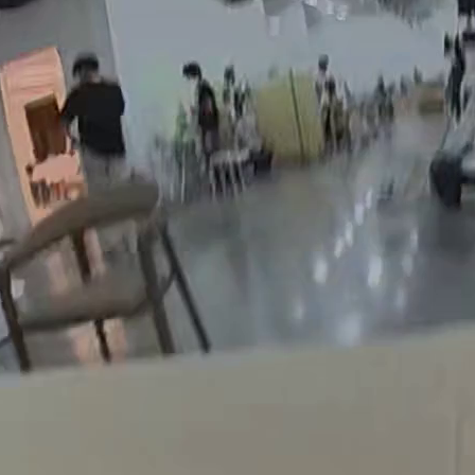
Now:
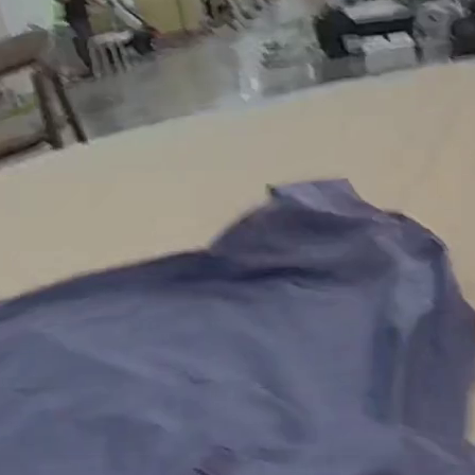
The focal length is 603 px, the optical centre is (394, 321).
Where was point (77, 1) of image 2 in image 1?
[203, 114]
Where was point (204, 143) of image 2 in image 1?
[307, 410]
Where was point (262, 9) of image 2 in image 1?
[380, 134]
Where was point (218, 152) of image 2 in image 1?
[322, 434]
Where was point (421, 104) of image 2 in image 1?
out of view
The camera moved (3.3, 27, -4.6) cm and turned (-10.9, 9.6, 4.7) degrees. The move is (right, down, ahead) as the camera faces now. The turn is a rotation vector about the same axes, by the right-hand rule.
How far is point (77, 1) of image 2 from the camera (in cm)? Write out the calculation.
Match in image 1: (203, 114)
Lens distortion: too large to triangulate
Depth ≈ 602.6 cm
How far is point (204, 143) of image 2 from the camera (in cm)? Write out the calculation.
Match in image 1: (307, 410)
Lens distortion: too large to triangulate
Depth ≈ 92.1 cm
